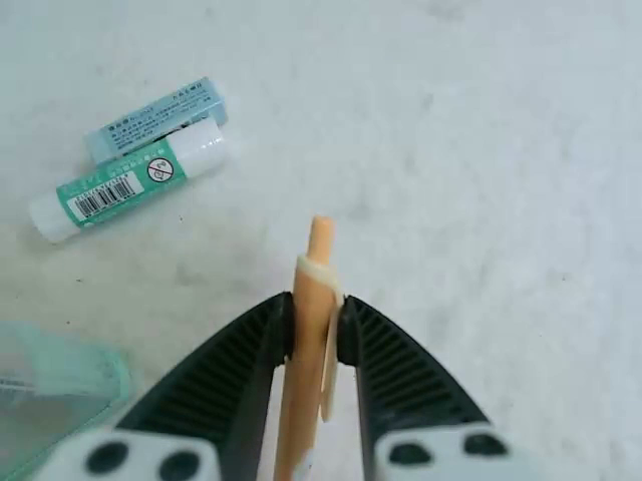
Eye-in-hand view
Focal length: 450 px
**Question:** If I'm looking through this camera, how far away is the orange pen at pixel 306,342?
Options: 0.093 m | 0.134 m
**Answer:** 0.134 m

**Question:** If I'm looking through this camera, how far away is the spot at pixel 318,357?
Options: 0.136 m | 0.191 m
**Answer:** 0.136 m

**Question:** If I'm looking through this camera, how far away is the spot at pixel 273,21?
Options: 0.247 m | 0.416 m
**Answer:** 0.247 m

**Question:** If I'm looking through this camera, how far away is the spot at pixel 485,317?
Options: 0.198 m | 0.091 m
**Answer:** 0.198 m

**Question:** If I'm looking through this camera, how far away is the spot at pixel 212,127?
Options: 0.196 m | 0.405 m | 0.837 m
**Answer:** 0.196 m

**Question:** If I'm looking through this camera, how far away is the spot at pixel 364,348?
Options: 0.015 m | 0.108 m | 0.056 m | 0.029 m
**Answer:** 0.108 m

